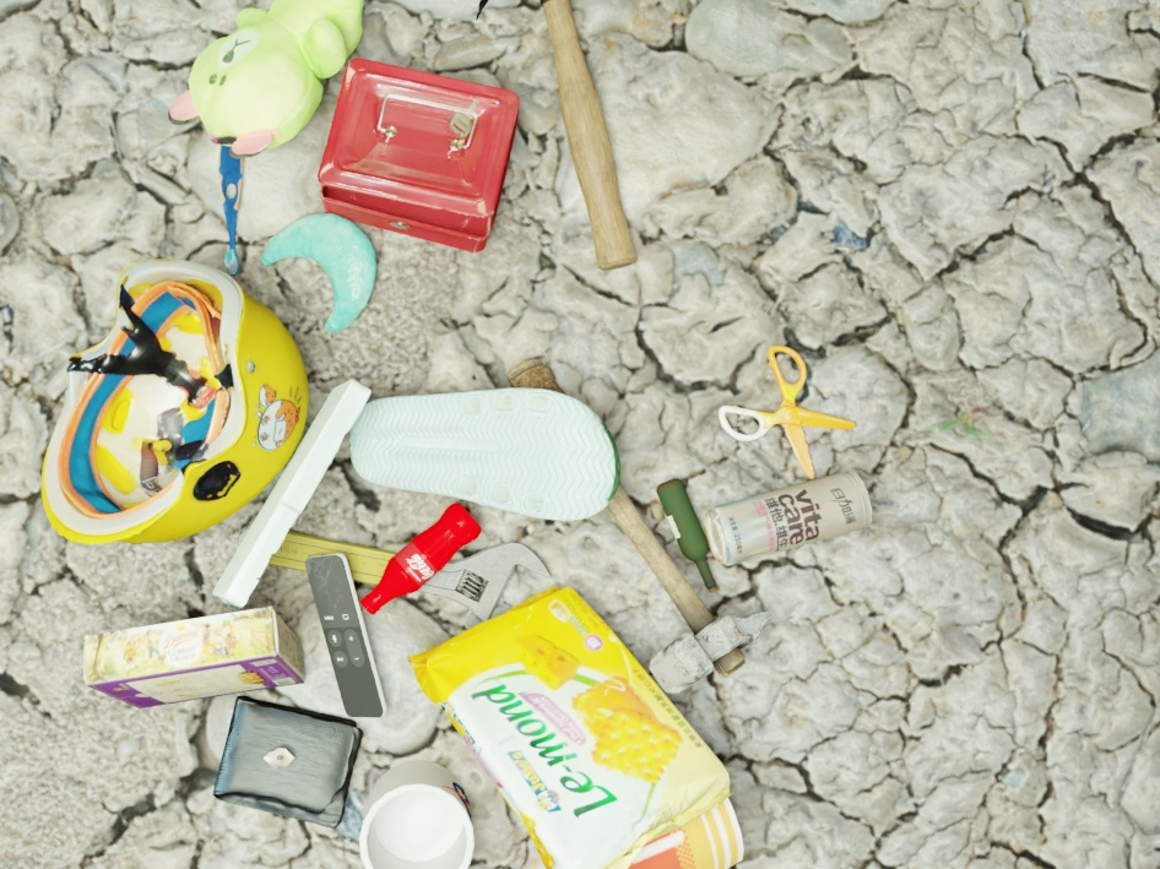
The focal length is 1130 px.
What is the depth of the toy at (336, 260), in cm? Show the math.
Edge pixels: (281, 229), (361, 313)
True size ≈ 10.3 cm
Size in the image = √((361 - 281)² + (313 - 229)²) = 116 px
Depth = focal length · true size / size in the image = 1130 · 10.3 / 116 = 100.3 cm
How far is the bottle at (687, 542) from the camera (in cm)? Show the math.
Edge pixels: (667, 480), (713, 592)
True size ≈ 10.7 cm
Size in the image = √((713 - 667)² + (592 - 480)²) = 121 px
Depth = focal length · true size / size in the image = 1130 · 10.7 / 121 = 99.9 cm
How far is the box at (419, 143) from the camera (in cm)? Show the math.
Edge pixels: (330, 129), (505, 174)
True size ≈ 15.8 cm
Size in the image = √((505 - 330)² + (174 - 129)²) = 181 px
Depth = focal length · true size / size in the image = 1130 · 15.8 / 181 = 98.6 cm
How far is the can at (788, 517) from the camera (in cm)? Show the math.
Edge pixels: (707, 540), (869, 494)
True size ≈ 14.8 cm
Size in the image = √((869 - 707)² + (540 - 494)²) = 168 px
Depth = focal length · true size / size in the image = 1130 · 14.8 / 168 = 99.5 cm
